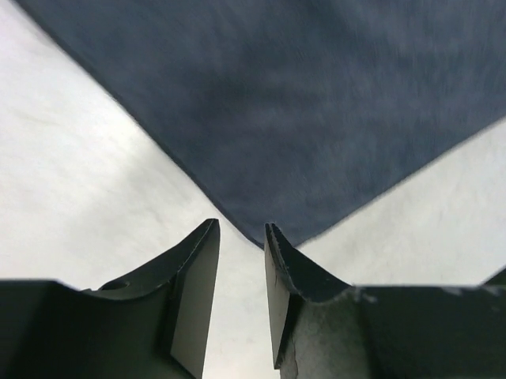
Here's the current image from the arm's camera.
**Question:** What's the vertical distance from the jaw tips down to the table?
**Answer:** 8.9 cm

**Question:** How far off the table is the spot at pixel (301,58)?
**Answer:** 0.0 cm

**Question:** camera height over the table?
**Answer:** 22.0 cm

